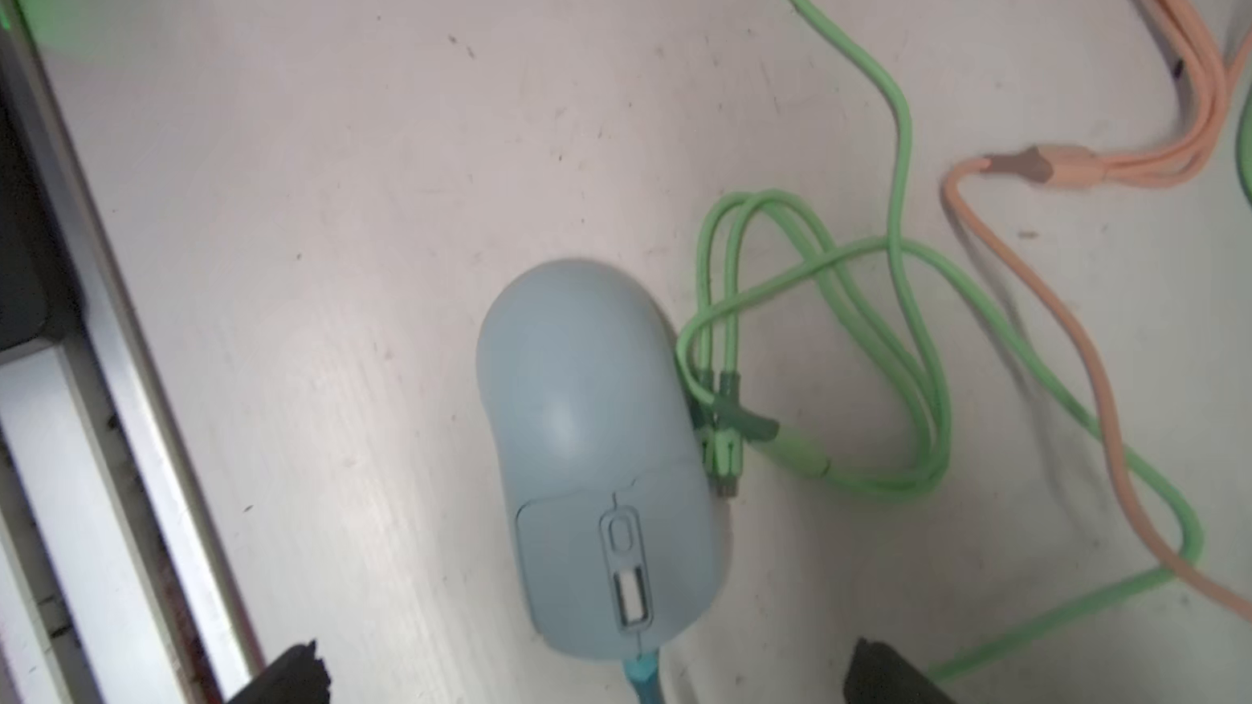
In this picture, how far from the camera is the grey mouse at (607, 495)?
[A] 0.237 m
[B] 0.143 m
B
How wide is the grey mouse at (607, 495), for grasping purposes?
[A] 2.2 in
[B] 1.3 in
A
